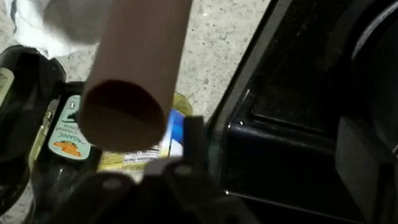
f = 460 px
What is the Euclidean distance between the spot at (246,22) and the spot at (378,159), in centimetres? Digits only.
38.0
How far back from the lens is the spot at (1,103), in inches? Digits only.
19.0
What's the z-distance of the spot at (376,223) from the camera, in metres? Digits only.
0.142
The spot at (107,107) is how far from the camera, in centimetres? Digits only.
21.4
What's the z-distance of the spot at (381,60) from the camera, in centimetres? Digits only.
41.1
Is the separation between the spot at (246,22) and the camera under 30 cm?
No
